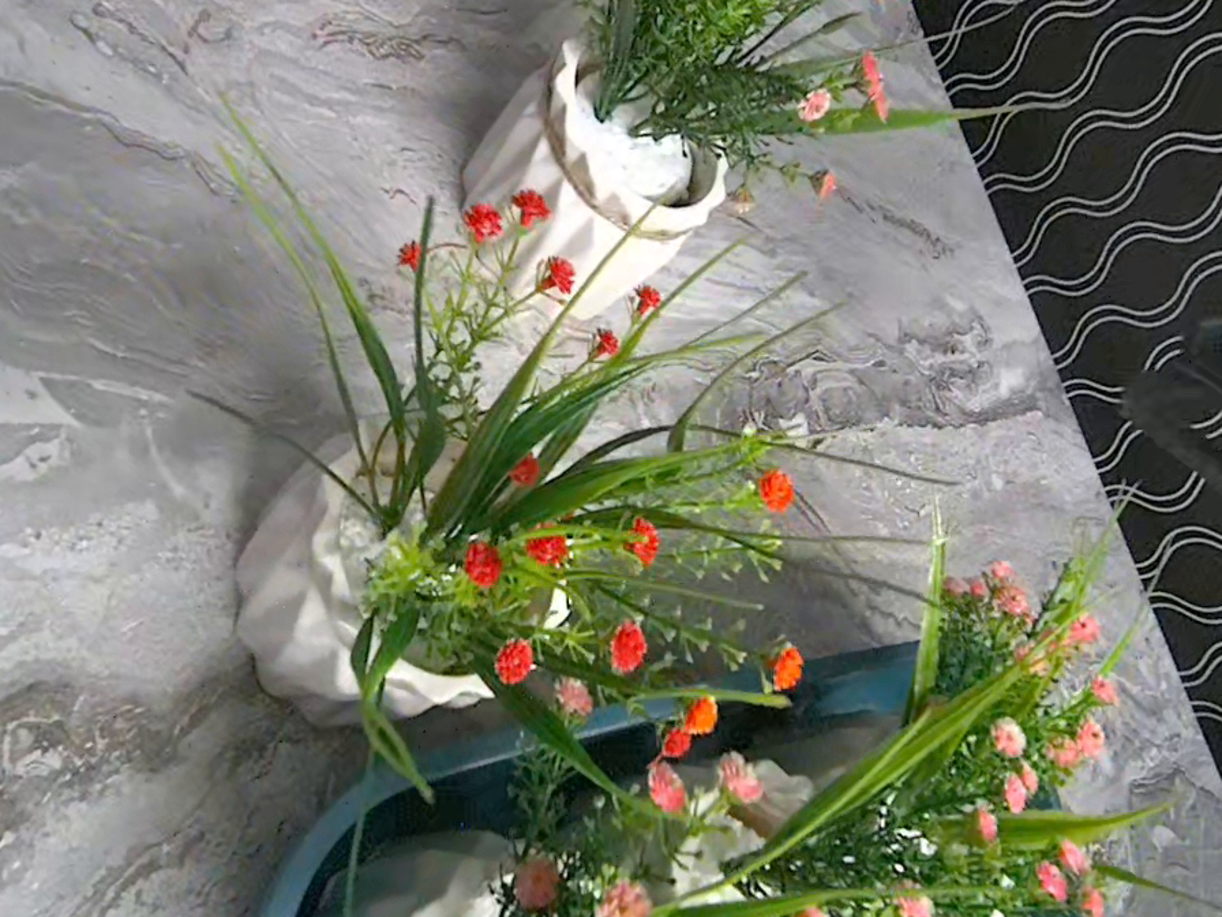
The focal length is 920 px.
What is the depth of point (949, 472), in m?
0.55
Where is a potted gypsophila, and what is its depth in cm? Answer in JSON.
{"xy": [698, 75], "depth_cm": 33.6}
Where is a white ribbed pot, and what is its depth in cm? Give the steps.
Pixel: (544, 154)
Edge pixels: (502, 115), (673, 257)
Apparent span = sqrt((673 - 502)^2 + (257 - 115)^2) = 222 px
Real span ≈ 8.6 cm
Depth = focal length * real span / apparent span = 920 * 8.6 / 222 = 35.6 cm
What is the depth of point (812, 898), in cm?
20.0
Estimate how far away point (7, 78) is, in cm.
30.7
